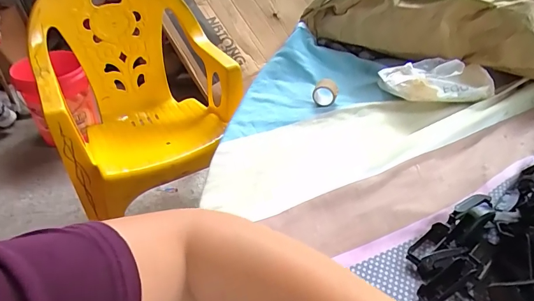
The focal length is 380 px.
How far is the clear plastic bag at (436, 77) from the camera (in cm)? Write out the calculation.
Opposite edges: (378, 80), (493, 80)
Real size ≈ 16.7 cm
Size in the image = 493 − 378 = 115 px
Distance from the camera = focal length × real size / size in the image = 380 × 16.7 / 115 = 55.2 cm
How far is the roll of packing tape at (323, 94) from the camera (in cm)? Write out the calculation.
Opposite edges: (325, 78), (325, 106)
Real size ≈ 4.1 cm
Size in the image = 106 − 78 = 28 px
Distance from the camera = focal length × real size / size in the image = 380 × 4.1 / 28 = 55.6 cm
